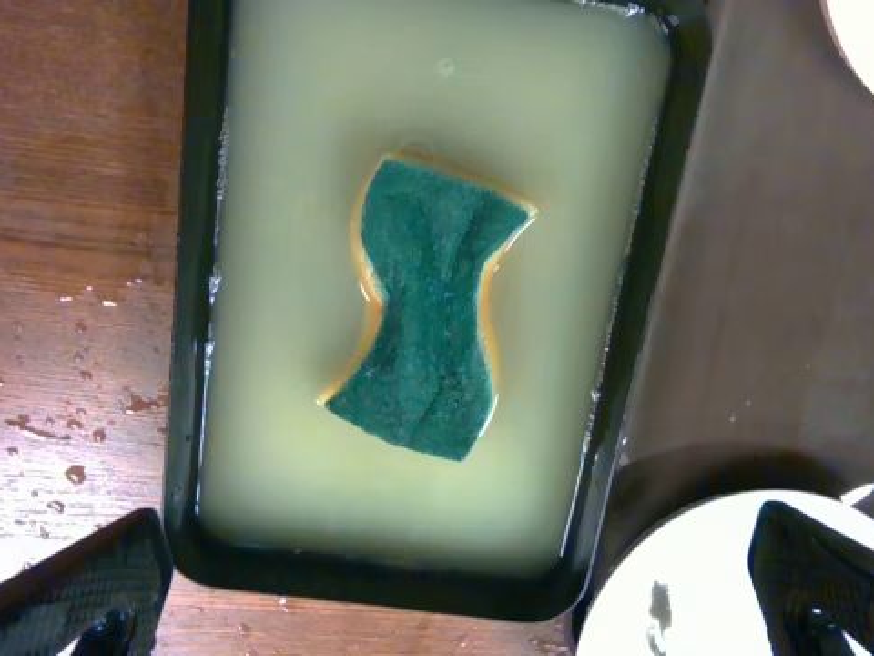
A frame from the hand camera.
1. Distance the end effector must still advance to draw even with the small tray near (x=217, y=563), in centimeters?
That'd be 14.4 cm.
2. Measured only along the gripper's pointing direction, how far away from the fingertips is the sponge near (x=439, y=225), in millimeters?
That'd be 175 mm.
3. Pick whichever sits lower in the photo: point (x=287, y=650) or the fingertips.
In the photo, point (x=287, y=650) appears lower than the fingertips.
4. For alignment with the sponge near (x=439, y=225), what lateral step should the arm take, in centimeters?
For the sponge near (x=439, y=225): 1.0 cm left.
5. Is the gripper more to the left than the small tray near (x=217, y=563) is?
No
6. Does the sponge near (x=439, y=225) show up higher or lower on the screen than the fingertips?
The sponge near (x=439, y=225) is higher in the photo.
